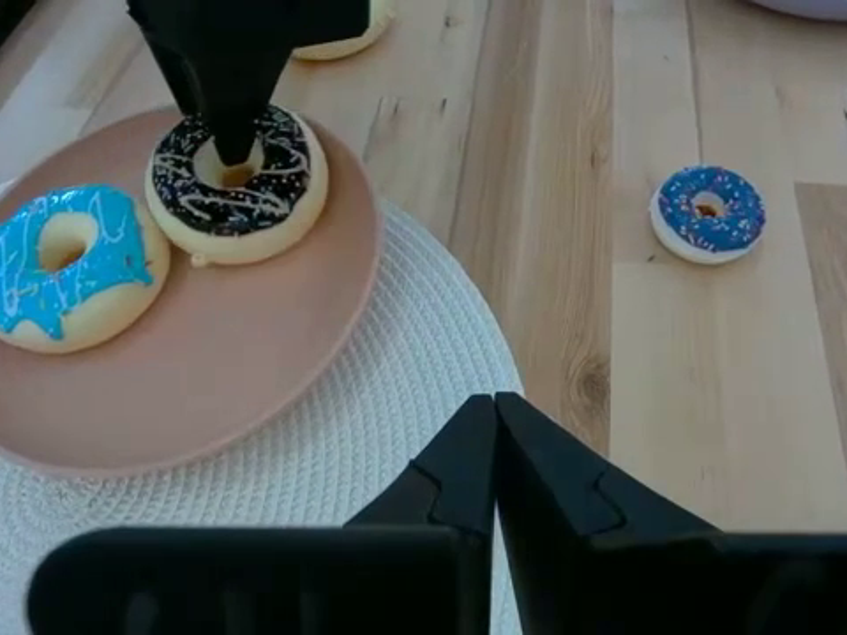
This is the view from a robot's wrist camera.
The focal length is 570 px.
After turning this image a quarter turn counterclockwise, is the blue donut @ (20, 291) below or above the blue-iced donut @ (706, 210)?
A. above
B. below
Answer:
B. below
Which vertical line of a 3x3 composition grid lies farther from the pink plate @ (120, 408): right or left?
A. left
B. right
Answer:
B. right
A point one quarter of the way from the blue donut @ (20, 291) toward the blue-iced donut @ (706, 210) lies on which side of the blue donut @ (20, 291), right or left?
A. right
B. left
Answer:
A. right
